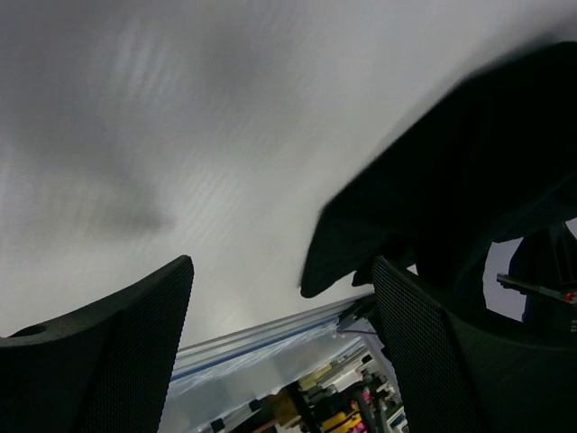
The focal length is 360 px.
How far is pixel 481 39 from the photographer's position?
0.160 m

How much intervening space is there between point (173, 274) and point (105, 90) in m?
0.060

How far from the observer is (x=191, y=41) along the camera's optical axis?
9.2 centimetres

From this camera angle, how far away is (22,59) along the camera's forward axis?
0.076 meters

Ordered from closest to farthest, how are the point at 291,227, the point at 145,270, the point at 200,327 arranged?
the point at 145,270
the point at 291,227
the point at 200,327

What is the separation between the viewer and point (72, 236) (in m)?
0.126

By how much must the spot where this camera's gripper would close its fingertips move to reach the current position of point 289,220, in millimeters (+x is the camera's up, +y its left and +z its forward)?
(17, -4, 56)

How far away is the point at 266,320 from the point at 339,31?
29.6 centimetres

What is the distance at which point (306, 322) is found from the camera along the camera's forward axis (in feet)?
1.528

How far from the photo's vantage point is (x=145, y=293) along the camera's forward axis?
9.9 cm

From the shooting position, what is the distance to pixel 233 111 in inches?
4.67

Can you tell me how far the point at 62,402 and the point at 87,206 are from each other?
0.072 meters

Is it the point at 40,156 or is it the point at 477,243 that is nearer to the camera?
the point at 40,156

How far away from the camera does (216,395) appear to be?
0.554 meters

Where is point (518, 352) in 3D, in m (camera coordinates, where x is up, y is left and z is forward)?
(-0.021, -0.037, 0.056)

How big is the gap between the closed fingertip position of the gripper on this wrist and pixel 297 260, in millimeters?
117

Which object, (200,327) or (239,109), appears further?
(200,327)

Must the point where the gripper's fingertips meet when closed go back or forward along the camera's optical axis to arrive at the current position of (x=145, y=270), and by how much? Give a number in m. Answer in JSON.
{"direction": "forward", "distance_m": 0.019}

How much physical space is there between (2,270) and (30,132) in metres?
0.061

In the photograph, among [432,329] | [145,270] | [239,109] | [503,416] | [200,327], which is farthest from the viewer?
[200,327]

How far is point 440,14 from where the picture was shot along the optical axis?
0.133 metres

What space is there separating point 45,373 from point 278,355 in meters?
0.523

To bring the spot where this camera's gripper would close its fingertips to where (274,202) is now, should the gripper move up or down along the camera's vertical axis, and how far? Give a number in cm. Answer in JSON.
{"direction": "up", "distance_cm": 2.6}

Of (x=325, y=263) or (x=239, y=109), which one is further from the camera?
(x=325, y=263)

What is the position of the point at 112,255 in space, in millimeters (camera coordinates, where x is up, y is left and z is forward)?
(-15, 74, 146)

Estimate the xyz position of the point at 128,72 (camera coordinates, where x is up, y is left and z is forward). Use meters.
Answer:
(0.037, 0.041, 0.090)

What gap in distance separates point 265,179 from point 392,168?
85 mm
